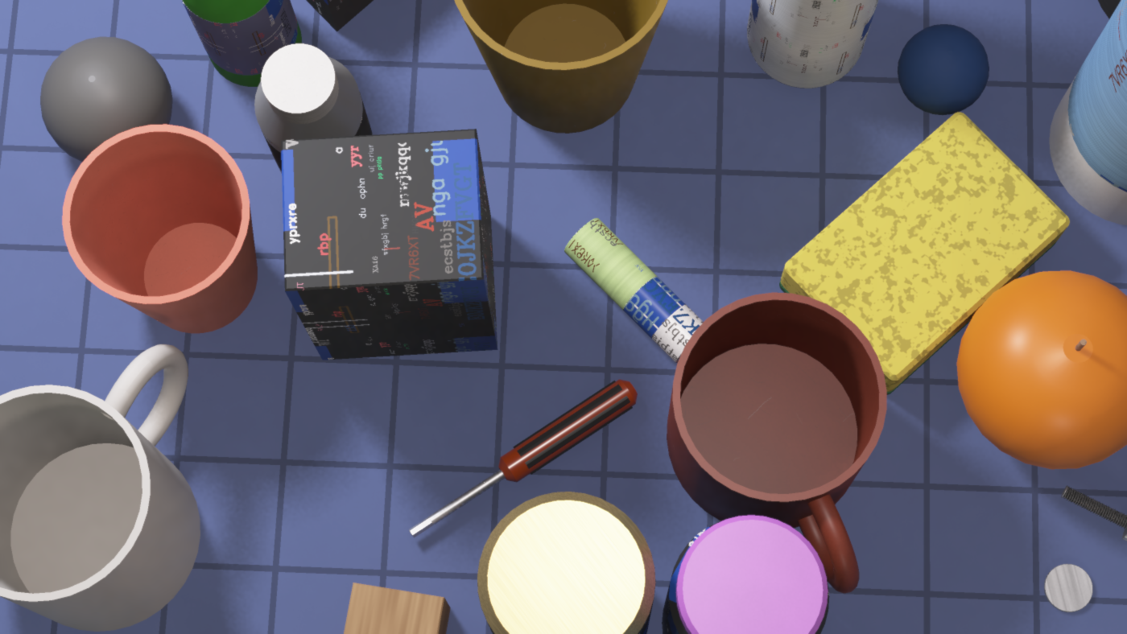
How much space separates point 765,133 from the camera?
96.1 centimetres

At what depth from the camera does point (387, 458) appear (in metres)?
0.927

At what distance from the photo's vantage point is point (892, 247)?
0.914 meters

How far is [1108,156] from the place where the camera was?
891 mm

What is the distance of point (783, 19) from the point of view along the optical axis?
0.897m

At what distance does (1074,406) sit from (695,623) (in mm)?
187

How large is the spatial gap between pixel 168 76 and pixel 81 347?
0.130 metres

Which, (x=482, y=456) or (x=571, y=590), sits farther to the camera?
(x=482, y=456)

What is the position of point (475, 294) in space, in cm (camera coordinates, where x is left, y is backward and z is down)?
(3.5, -84.6, -0.9)

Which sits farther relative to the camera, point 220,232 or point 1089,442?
point 220,232

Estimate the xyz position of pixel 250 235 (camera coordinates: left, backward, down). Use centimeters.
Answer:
(12.8, -87.6, -3.3)

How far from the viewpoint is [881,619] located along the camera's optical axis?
2.973ft

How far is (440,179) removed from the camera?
83.5 cm

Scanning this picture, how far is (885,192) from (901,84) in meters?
0.056

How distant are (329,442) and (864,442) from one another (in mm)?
229

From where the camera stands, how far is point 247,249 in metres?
0.874

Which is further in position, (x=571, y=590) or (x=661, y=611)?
(x=661, y=611)
